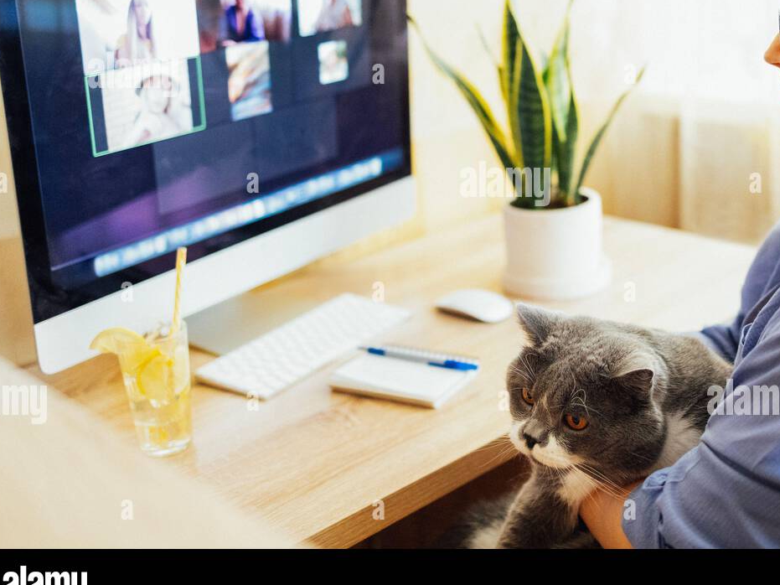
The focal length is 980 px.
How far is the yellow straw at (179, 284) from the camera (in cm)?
122.8
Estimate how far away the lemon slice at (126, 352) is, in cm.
117.8
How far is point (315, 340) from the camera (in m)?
1.466
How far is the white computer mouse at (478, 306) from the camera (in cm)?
159.6
